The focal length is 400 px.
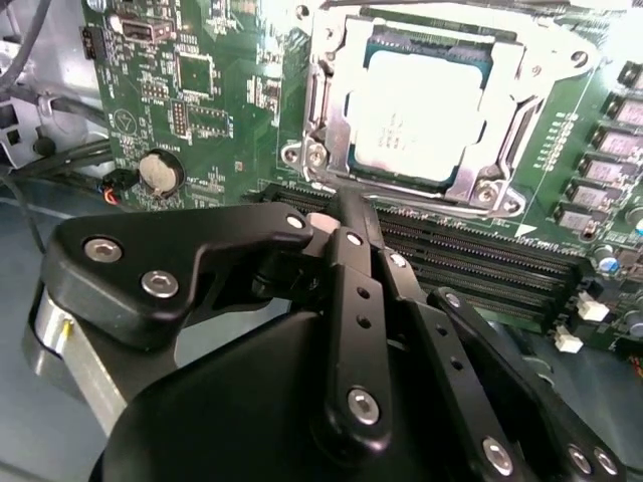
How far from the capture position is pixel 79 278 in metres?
0.07

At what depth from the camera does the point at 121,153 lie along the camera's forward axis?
20.3 centimetres

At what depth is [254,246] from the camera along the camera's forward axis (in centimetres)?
10.0

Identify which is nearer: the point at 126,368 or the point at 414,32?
the point at 126,368

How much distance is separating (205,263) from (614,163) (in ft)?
0.46

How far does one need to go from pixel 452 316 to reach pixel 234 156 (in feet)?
0.40

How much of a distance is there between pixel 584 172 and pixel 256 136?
130 millimetres

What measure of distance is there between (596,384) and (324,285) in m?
0.15

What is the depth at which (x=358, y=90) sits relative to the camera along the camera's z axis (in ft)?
0.48

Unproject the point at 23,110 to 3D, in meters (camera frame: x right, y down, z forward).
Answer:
(-0.164, -0.070, 0.218)

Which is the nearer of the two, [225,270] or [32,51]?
[225,270]

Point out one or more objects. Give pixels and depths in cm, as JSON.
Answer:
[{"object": "cpu", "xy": [422, 110], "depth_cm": 14.4}, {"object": "motherboard", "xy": [201, 110], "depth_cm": 17.7}]

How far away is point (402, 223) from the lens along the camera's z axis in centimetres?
17.8

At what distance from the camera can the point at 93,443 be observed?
0.13 m

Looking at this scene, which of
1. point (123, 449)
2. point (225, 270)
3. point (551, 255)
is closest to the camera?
point (123, 449)

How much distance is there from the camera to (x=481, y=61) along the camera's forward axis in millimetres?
132

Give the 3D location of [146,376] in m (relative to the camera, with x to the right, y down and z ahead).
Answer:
(-0.030, 0.024, 0.068)

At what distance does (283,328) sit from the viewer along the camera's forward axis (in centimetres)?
8.4
